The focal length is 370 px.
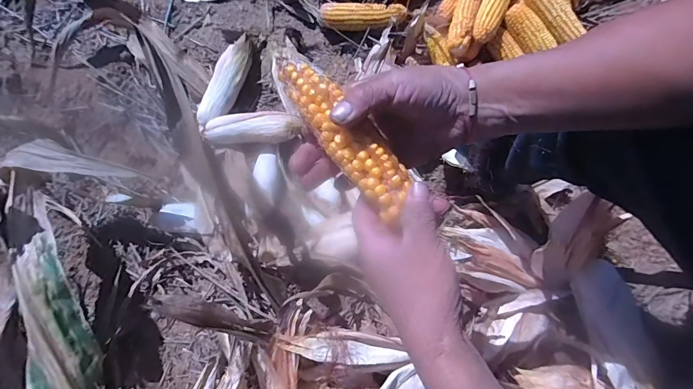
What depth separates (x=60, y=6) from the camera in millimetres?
867

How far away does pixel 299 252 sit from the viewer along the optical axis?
0.650 m

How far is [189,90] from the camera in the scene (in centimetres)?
78.9

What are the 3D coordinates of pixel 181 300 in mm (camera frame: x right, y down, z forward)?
(-196, 126, 439)

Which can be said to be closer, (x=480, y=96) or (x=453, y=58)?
(x=480, y=96)

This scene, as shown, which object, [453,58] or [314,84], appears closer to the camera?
[314,84]

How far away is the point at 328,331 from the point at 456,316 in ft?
0.935

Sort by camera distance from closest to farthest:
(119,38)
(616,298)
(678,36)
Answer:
1. (678,36)
2. (616,298)
3. (119,38)

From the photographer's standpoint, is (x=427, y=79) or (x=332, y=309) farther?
(x=332, y=309)

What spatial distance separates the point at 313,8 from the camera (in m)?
0.831

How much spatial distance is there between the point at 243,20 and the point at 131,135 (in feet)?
1.161

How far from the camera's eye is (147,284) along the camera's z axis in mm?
668

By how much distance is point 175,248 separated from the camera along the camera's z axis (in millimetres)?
693

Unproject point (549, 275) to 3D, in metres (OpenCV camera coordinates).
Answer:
(0.354, 0.141, 0.646)

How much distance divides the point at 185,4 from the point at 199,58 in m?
0.142

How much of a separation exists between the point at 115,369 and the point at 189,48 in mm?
654

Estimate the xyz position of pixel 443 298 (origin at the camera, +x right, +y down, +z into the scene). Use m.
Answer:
(0.063, 0.068, 0.241)

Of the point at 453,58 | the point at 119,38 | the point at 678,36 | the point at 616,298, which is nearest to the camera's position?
the point at 678,36

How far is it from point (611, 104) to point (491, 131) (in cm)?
8.2

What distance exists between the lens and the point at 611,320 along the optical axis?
58.3cm

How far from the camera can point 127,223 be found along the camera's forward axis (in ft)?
2.416

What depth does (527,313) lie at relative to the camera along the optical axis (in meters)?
0.654

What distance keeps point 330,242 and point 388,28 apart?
0.462 meters
